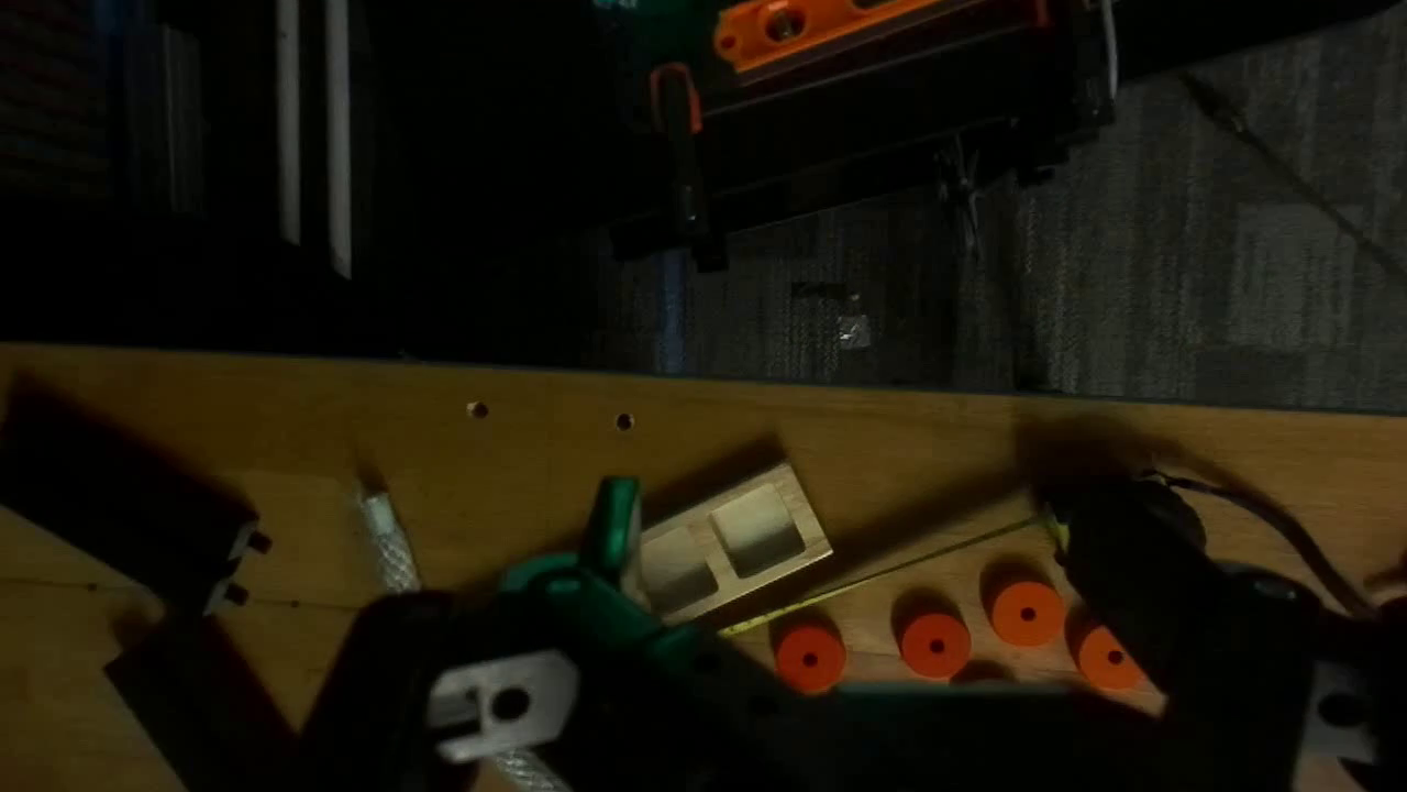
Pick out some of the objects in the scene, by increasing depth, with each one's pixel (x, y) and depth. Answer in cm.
orange round disc: [1023, 613]; 41.7 cm
orange round disc: [933, 645]; 42.5 cm
black orange clamp: [675, 105]; 48.3 cm

